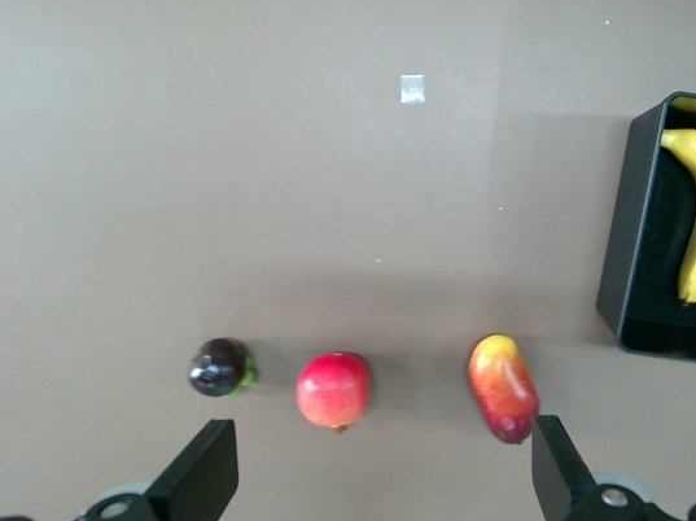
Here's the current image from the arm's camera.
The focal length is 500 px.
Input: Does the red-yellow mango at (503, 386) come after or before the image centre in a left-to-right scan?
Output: After.
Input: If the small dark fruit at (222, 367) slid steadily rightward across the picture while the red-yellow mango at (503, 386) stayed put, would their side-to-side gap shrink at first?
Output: Yes.
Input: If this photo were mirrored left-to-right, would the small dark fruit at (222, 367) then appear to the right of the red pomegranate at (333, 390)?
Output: Yes.
